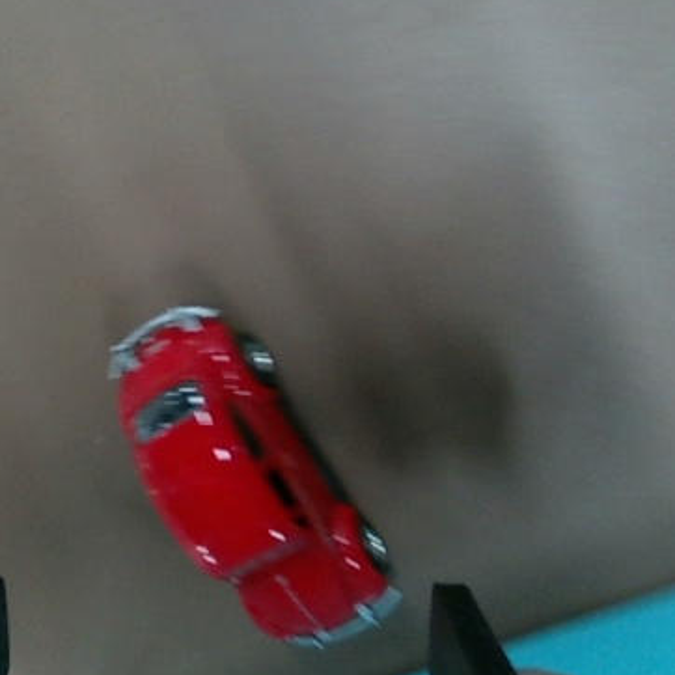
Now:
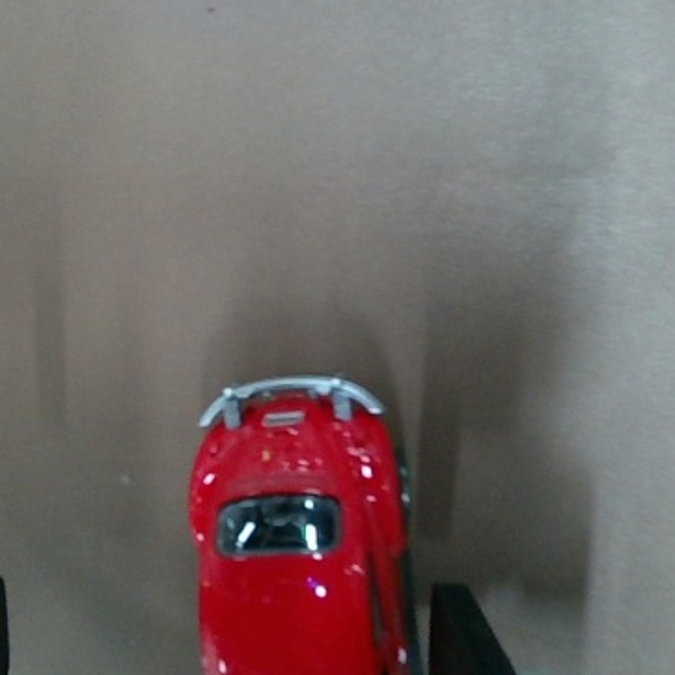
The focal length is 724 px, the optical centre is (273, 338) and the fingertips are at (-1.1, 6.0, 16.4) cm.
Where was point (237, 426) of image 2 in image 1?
[135, 366]
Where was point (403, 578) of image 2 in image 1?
[280, 415]
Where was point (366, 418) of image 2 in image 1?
[210, 322]
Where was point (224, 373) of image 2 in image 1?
[115, 339]
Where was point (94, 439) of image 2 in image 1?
[62, 419]
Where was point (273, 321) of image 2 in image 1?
[130, 292]
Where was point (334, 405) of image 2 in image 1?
[183, 325]
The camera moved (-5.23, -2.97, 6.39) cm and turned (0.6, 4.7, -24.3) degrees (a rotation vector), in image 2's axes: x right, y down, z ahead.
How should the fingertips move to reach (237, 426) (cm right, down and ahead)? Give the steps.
In image 1: (135, 366)
Lens distortion: small
Corrected for the turn = (135, 366) rotated by (-0.6, -4.7, 24.3) degrees = (73, 301)
Parallax in x = 73 - 237 = -164 px
Pixels from centre = 73 - 273 = -200 px
Depth = (focal length * move right - pixels from centre * move ahead) / parallax = (724 * (-5.23) - (-200) * 6.39) / (-164) = (-3786.52 - (-1278)) / (-164) = -2508.52 / (-164) = 15.3 cm
Right of the camera = (x - centre x) * depth / focal length = (237 - 273) * 15.3 / 724 = -0.8 cm
Down from the camera = (y - centre y) * depth / focal length = (426 - 338) * 15.3 / 724 = 1.9 cm
From the fingertips = (right, down, depth) - fingertips = (-0.8, 1.9, 15.3) - (-1.1, 6.0, 16.4) = (0.3, -4.1, -1.1) cm
If I closed now, would that point be between the fingertips? no
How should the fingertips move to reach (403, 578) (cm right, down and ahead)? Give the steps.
In image 1: (280, 415)
Lens distortion: small
Corrected for the turn = (280, 415) rotated by (-0.6, -4.7, 24.3) degrees = (188, 406)
Parallax in x = 188 - 403 = -215 px
Pixels from centre = 188 - 273 = -85 px
Depth = (focal length * move right - pixels from centre * move ahead) / parallax = (724 * (-5.23) - (-85) * 6.39) / (-215) = (-3786.52 - (-543.15)) / (-215) = -3243.37 / (-215) = 15.1 cm
Right of the camera = (x - centre x) * depth / focal length = (403 - 273) * 15.1 / 724 = 2.7 cm
Down from the camera = (y - centre y) * depth / focal length = (578 - 338) * 15.1 / 724 = 5.0 cm
From the fingertips = (right, down, depth) - fingertips = (2.7, 5.0, 15.1) - (-1.1, 6.0, 16.4) = (3.8, -1.0, -1.3) cm
If I closed now, would that point be between the fingertips? maybe
